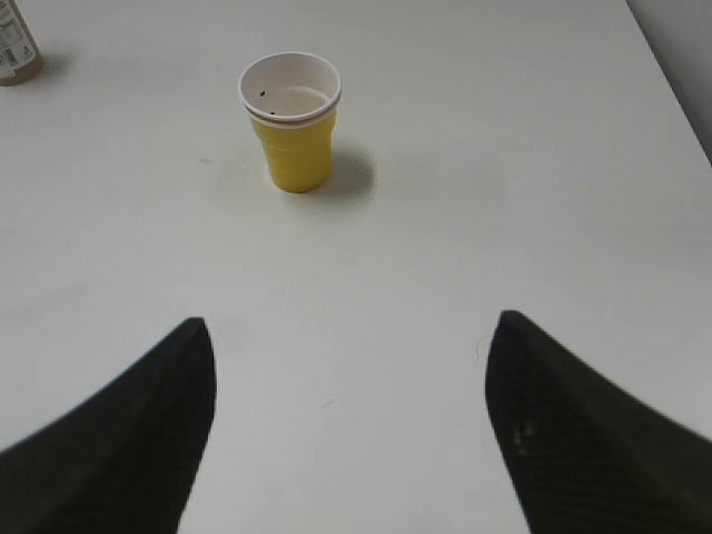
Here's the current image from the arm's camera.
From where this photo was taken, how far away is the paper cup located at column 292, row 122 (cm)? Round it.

about 35 cm

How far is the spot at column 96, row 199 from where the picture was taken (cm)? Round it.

about 42 cm

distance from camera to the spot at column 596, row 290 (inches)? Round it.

about 15 in

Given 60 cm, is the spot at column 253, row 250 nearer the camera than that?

yes

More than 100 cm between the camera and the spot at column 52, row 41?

no

